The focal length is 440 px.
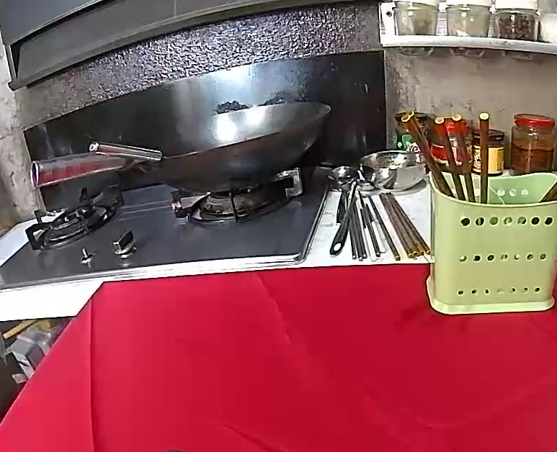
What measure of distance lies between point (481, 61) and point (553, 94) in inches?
6.72

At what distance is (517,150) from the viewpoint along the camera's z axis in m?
0.803

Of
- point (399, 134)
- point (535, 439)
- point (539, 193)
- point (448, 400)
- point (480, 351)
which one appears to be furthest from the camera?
point (399, 134)

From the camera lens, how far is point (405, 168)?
31.24 inches

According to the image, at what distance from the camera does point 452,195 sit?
1.315ft

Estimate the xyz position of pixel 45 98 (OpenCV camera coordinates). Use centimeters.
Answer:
(-62.7, -36.8, 104.3)

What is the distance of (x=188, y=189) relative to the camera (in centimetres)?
73.0

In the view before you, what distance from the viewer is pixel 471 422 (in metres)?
0.303

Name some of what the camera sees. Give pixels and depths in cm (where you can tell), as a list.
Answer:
- gas stove [159, 231]: 79.1 cm
- light green perforated utensil holder [492, 252]: 40.4 cm
- wok [238, 137]

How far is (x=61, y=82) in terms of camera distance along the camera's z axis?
3.333ft

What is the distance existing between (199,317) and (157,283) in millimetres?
126

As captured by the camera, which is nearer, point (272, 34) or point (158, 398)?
point (158, 398)

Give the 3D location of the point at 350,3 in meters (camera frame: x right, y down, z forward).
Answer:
(0.119, -0.464, 0.824)

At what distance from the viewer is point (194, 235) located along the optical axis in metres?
0.732

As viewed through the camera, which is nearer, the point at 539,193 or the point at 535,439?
the point at 535,439

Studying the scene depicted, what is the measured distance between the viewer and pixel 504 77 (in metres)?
0.808

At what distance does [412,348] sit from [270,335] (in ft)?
0.494

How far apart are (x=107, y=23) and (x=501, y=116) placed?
892 mm
